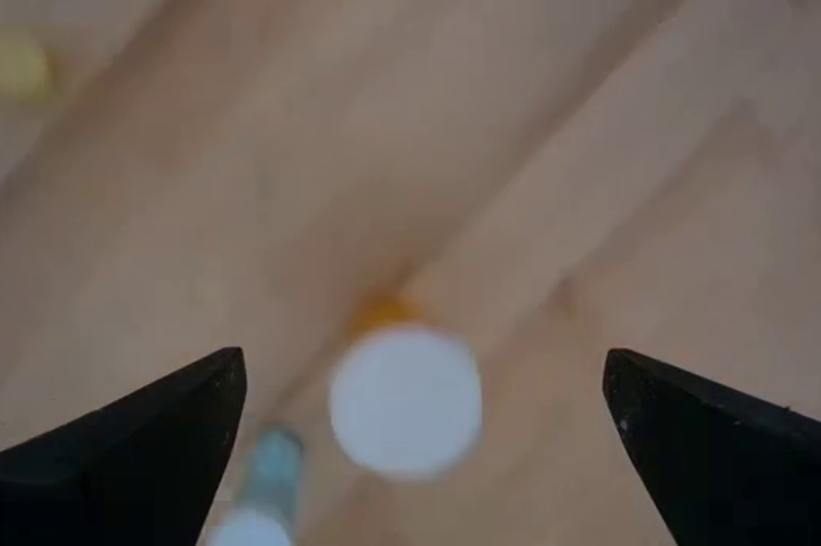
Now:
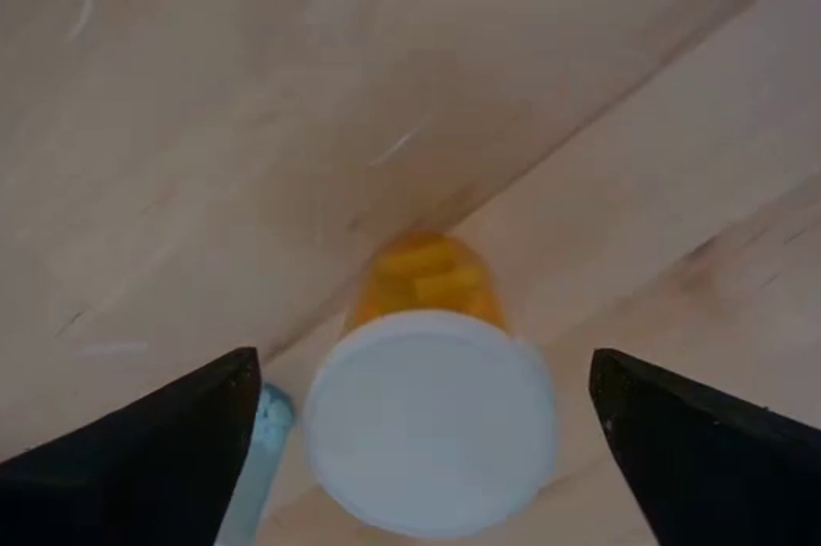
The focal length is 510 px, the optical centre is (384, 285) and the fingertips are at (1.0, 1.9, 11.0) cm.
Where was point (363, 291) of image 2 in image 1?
[347, 341]
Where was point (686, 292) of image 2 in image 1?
[560, 311]
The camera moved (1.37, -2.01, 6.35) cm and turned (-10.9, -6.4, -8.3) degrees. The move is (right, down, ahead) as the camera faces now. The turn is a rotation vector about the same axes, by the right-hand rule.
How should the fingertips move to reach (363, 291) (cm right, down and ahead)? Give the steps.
Match in image 1: (347, 341)
Lens distortion: small
With the camera's turn undone = (347, 341) rotated by (10.9, 6.4, 8.3) degrees = (403, 242)
Disparity in y = 242 − 291 = -49 px
Pixels from centre = 242 − 285 = -43 px
Depth = (focal length × move down − pixels from centre × move ahead) / disparity = (510 × (-2.01) − (-43) × 6.35) / (-49) = (-1025.1 − (-273.05)) / (-49) = -752.05 / (-49) = 15.3 cm
Right of the camera = (x − centre x) × depth / focal length = (363 − 384) × 15.3 / 510 = -0.6 cm
Down from the camera = (y − centre y) × depth / focal length = (291 − 285) × 15.3 / 510 = 0.2 cm
Offset = (right, down, depth) − fingertips = (-0.6, 0.2, 15.3) − (1.0, 1.9, 11.0) = (-1.6, -1.7, 4.3) cm
Would closing now pinch that exact spot? no
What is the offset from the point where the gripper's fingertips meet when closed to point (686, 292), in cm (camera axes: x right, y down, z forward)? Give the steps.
Match in image 1: (560, 311)
Lens distortion: small
With the camera's turn undone = (560, 311) rotated by (10.9, 6.4, 8.3) degrees = (629, 244)
Disparity in x = 629 − 686 = -57 px
Pixels from centre = 629 − 384 = 245 px
Depth = (focal length × move right − pixels from centre × move ahead) / disparity = (510 × 1.37 − 245 × 6.35) / (-57) = (698.7 − 1555.75) / (-57) = -857.05 / (-57) = 15.0 cm
Right of the camera = (x − centre x) × depth / focal length = (686 − 384) × 15.0 / 510 = 8.9 cm
Down from the camera = (y − centre y) × depth / focal length = (292 − 285) × 15.0 / 510 = 0.2 cm
Offset = (right, down, depth) − fingertips = (8.9, 0.2, 15.0) − (1.0, 1.9, 11.0) = (7.9, -1.7, 4.0) cm
Would closing now pinch that exact spot? no
